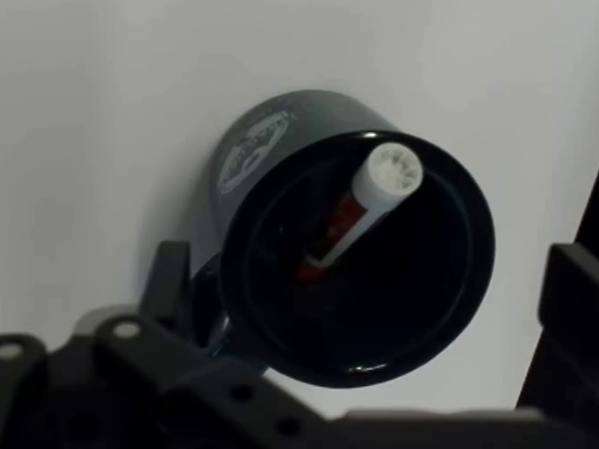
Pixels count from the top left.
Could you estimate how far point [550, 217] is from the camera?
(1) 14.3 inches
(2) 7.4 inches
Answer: 1
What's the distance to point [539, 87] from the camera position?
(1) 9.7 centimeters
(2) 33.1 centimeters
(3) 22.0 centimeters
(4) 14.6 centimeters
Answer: 2
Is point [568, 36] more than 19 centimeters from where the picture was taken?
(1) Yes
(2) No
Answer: 1
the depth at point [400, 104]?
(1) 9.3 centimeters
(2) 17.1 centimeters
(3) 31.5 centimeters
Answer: 3
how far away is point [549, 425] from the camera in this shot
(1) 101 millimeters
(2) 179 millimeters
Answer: 1
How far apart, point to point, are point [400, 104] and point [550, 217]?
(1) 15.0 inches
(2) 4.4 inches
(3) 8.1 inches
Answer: 2
